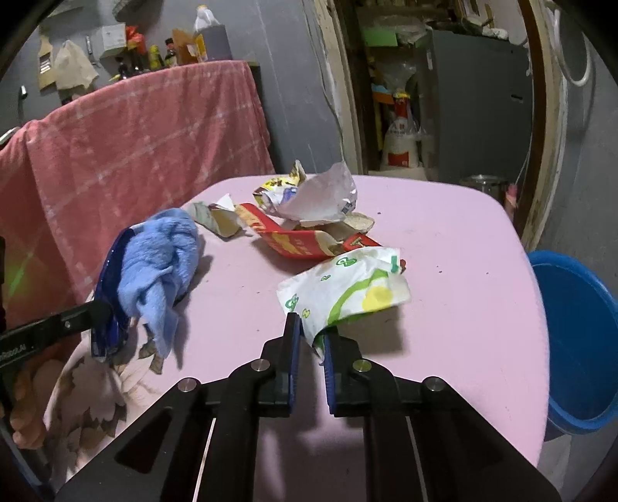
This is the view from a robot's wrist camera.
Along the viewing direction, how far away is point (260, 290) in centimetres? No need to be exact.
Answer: 17 centimeters
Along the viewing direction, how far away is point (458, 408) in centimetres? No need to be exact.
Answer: 5 centimeters
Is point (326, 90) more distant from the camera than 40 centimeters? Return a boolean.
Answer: True
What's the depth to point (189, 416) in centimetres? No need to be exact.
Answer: 5 centimeters
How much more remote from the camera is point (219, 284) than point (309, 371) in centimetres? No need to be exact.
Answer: 7 centimeters
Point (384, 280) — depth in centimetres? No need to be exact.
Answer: 10 centimeters
